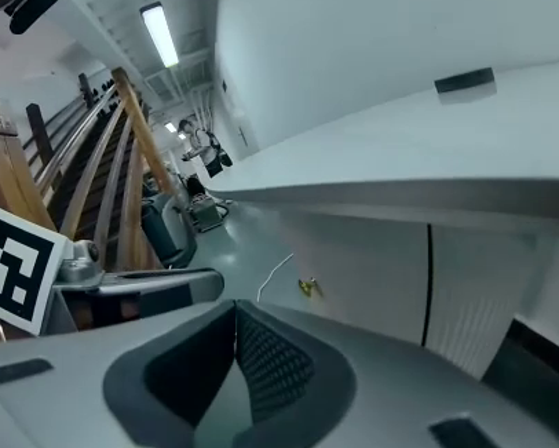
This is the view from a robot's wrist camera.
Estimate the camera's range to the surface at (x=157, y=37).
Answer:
About 141.1 centimetres from the camera.
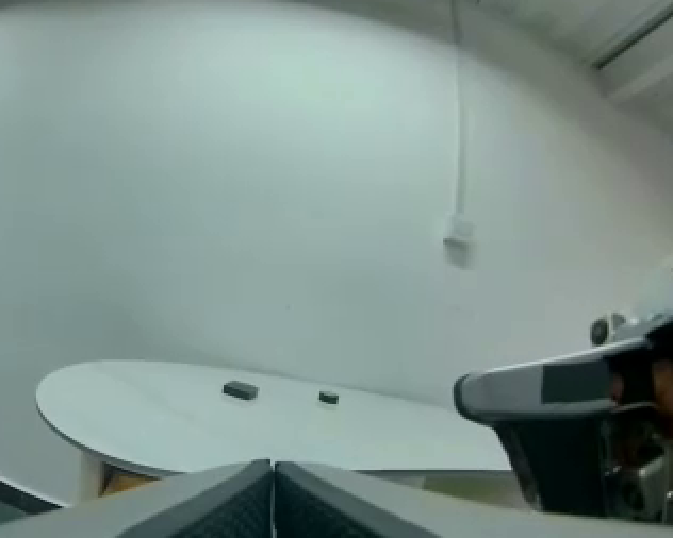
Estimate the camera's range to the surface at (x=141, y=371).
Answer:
About 63.0 centimetres from the camera.
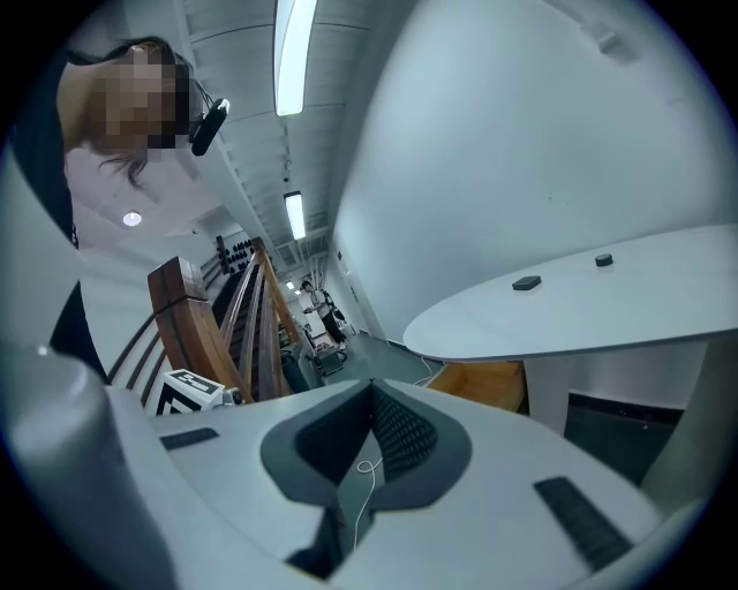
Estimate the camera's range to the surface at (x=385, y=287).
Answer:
About 205.3 centimetres from the camera.
